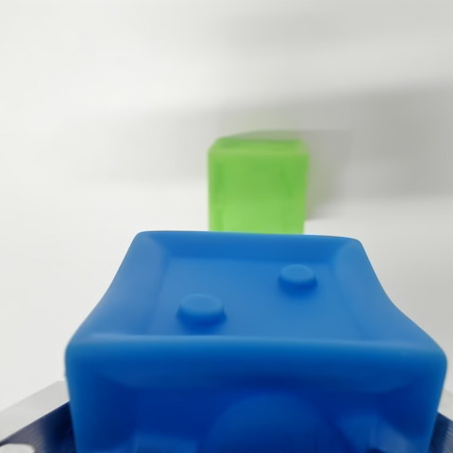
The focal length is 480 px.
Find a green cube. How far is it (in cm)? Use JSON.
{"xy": [258, 175], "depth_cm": 25.7}
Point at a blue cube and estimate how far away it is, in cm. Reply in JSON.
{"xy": [323, 373], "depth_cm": 7.2}
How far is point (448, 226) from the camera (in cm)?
31.9
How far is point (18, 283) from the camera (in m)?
0.336
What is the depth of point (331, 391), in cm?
7.4
